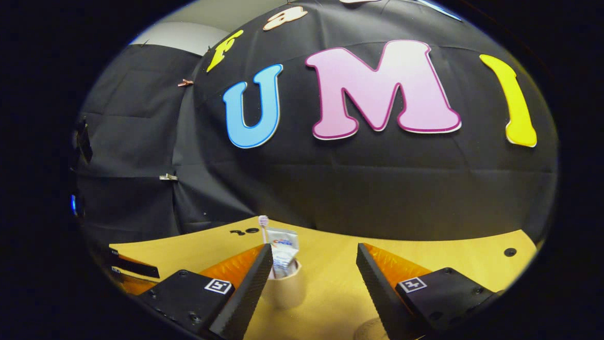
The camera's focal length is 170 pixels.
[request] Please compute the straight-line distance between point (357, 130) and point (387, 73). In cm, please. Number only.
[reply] 18.9
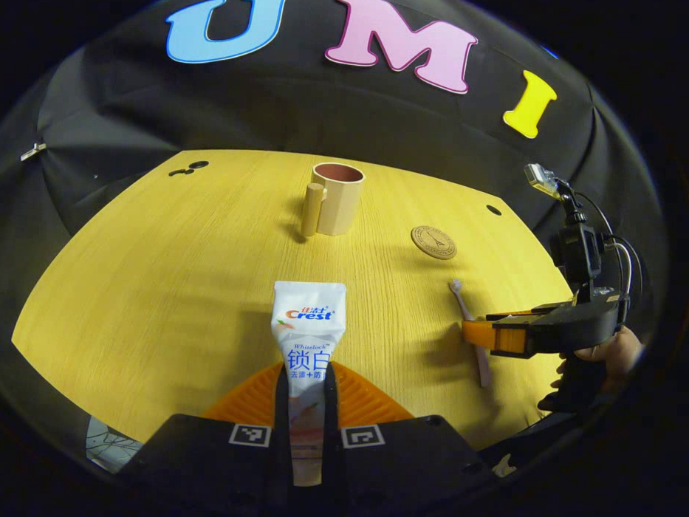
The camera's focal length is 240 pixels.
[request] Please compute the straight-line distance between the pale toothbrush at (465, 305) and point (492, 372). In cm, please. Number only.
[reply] 12.2
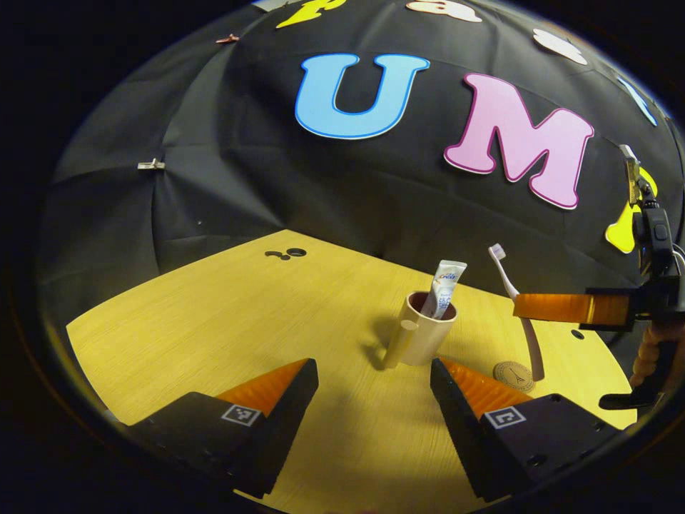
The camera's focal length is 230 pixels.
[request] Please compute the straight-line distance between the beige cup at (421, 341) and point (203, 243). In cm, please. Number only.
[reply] 72.5
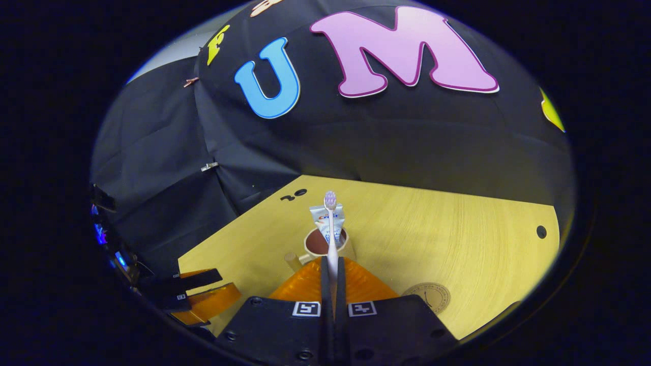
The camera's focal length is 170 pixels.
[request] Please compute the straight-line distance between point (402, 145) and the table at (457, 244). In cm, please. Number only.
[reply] 29.7
